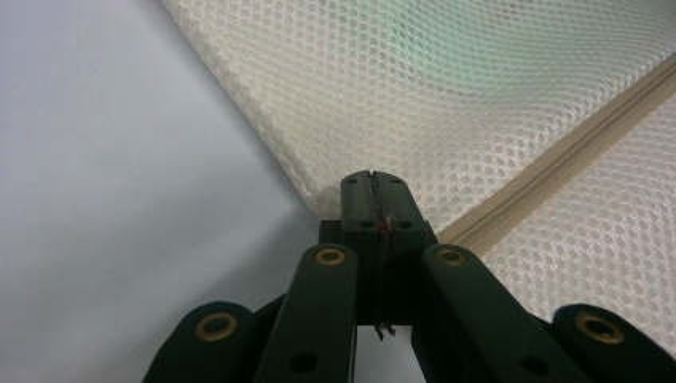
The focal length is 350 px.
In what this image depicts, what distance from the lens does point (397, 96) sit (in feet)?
0.439

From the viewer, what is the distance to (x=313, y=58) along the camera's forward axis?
0.132m

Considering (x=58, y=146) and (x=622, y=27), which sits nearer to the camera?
(x=58, y=146)

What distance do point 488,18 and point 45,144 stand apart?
18.1 centimetres

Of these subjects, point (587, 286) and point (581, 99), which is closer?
point (587, 286)

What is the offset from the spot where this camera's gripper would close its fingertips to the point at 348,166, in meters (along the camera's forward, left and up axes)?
(0.002, 0.006, 0.016)

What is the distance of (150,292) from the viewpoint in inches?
3.72

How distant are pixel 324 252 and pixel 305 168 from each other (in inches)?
1.90

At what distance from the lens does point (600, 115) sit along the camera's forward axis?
0.141m

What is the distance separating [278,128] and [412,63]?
62mm

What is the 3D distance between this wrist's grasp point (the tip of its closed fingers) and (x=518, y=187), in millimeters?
53

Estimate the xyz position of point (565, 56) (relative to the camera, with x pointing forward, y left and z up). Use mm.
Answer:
(151, -100, 60)

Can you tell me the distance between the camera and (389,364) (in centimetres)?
9.8

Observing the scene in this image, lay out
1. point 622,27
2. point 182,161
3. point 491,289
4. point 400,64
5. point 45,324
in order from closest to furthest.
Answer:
1. point 491,289
2. point 45,324
3. point 182,161
4. point 400,64
5. point 622,27

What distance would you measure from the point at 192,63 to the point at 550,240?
0.445ft

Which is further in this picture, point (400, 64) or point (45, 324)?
point (400, 64)

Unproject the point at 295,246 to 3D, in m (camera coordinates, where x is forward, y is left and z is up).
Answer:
(0.107, 0.013, -0.017)

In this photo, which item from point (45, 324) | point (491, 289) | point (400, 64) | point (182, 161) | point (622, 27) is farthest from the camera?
point (622, 27)

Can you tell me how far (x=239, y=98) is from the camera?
121 millimetres

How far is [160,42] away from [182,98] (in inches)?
1.05

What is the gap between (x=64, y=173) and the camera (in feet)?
0.338

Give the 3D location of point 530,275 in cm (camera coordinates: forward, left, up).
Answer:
(10.2, -5.7, -2.5)

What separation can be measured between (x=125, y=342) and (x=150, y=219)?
0.034 meters

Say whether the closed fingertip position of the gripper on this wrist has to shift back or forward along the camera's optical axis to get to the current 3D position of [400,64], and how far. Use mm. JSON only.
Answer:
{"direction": "forward", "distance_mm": 24}

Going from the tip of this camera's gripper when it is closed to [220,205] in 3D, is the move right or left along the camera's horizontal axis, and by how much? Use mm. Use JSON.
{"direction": "left", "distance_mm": 46}

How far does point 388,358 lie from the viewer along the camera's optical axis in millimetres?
98

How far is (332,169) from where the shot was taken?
0.369 ft
